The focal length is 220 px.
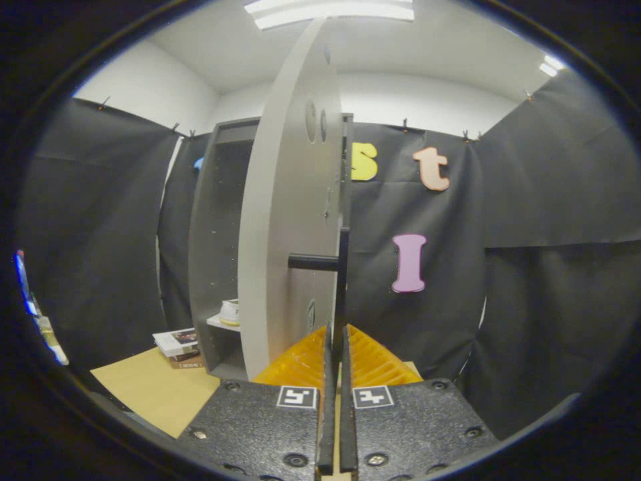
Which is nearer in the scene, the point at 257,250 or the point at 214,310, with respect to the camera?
the point at 257,250

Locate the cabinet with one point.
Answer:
[212, 254]

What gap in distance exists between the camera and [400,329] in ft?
2.479

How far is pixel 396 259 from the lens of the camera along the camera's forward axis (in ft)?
2.592

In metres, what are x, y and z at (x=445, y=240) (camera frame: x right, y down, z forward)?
(0.502, 0.000, 0.762)

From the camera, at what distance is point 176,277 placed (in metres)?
0.981

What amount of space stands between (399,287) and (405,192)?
0.438m

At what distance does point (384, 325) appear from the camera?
2.516 ft

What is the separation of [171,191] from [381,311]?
1.331 metres

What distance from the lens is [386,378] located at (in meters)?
0.072

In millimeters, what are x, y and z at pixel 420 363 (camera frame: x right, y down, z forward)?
(434, 621, 718)

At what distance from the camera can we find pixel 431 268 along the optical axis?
762 mm

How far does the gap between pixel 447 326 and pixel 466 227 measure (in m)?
0.489

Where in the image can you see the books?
[179,344]

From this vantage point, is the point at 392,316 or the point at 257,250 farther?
the point at 392,316

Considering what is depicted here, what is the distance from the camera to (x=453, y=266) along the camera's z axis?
2.446ft

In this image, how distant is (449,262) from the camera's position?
75.1 cm

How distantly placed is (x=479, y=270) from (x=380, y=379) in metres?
0.915

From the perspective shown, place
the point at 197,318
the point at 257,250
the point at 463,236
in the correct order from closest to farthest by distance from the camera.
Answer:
1. the point at 257,250
2. the point at 197,318
3. the point at 463,236
